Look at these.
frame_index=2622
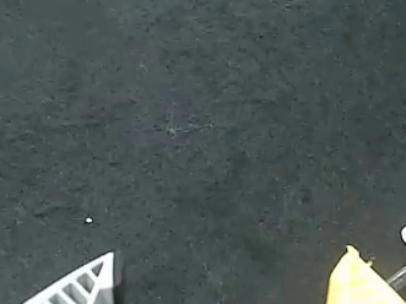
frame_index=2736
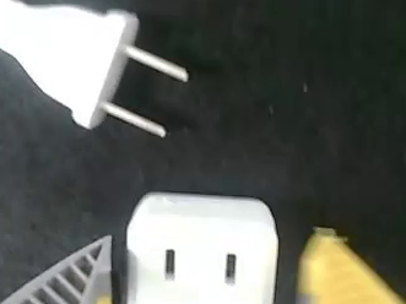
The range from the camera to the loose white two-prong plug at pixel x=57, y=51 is 11.4 centimeters.
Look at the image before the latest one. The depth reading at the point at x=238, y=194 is 21.3 centimeters.
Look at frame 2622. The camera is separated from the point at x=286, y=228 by 21.0 centimeters.
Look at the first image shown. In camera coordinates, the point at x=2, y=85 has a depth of 21.7 centimeters.
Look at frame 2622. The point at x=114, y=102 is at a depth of 22.2 centimeters.
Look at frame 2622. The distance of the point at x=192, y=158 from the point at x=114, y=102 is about 3.9 centimeters.
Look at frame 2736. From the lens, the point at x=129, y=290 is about 11.3 centimeters away.
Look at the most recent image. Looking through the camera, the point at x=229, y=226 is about 11.3 centimeters away.
